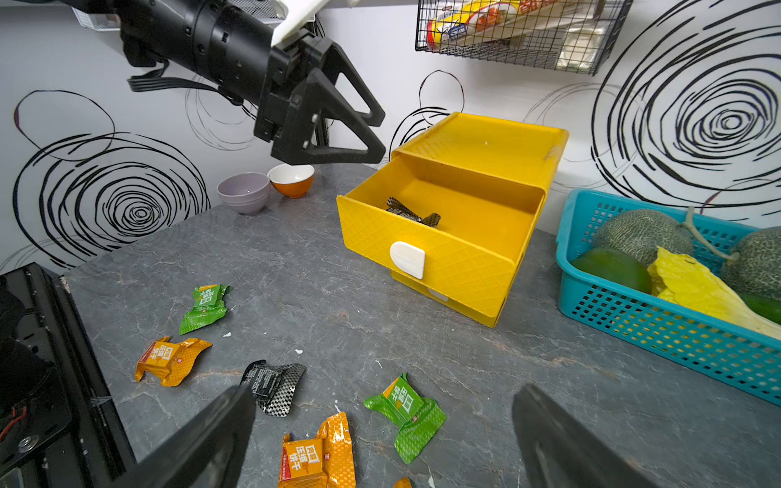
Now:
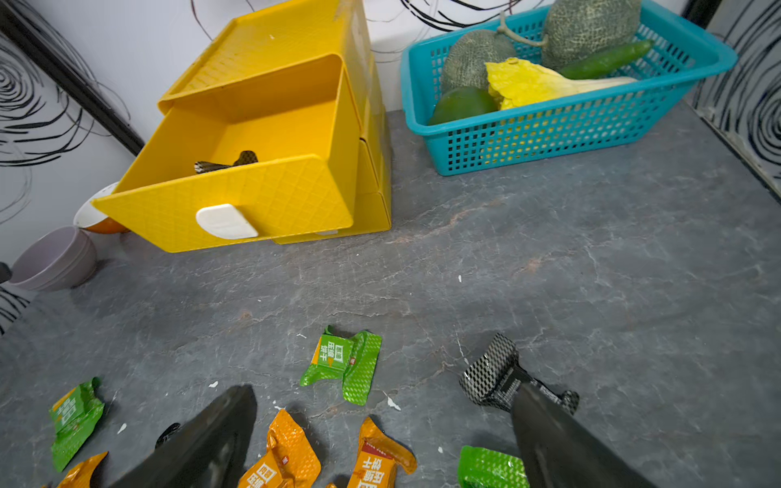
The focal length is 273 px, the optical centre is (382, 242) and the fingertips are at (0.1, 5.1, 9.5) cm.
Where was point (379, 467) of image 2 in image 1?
out of view
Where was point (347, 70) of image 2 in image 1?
[543, 203]
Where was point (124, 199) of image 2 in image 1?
[357, 206]
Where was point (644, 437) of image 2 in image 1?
out of view
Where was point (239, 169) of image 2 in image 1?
[447, 236]
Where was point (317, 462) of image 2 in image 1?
[353, 480]
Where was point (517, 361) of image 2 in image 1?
out of view
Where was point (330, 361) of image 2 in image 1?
[398, 404]
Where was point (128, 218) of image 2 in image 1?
[347, 216]
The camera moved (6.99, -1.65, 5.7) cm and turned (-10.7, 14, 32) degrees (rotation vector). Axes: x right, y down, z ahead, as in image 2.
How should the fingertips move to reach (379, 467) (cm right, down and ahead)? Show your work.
In image 1: out of view, so can't triangulate
Estimated depth ≈ 23.2 cm
Right of the camera ≈ -0.3 cm
Down from the camera ≈ 17.8 cm
Offset = (right, down, depth) - fingertips = (-0.3, 17.8, 23.2) - (0.1, 5.1, 9.5) = (-0.4, 12.7, 13.7) cm
Between the fingers? no
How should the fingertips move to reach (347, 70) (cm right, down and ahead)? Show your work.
In image 1: (543, 203)
Lens distortion: small
Corrected for the turn = (543, 203) rotated by (10.7, -14, -32) degrees = (418, 96)
Shift in x = 418 - 347 = 71 px
Pixels from centre = 418 - 382 = 36 px
Depth = (focal length × move right - pixels from centre × move ahead) / shift = (273 × 6.99 - 36 × 5.7) / 71 = (1908.27 - 205.2) / 71 = 1703.07 / 71 = 24.0 cm
Right of the camera ≈ -3.0 cm
Down from the camera ≈ -14.2 cm
Offset = (right, down, depth) - fingertips = (-3.0, -14.2, 24.0) - (0.1, 5.1, 9.5) = (-3.1, -19.3, 14.5) cm
Between the fingers? no
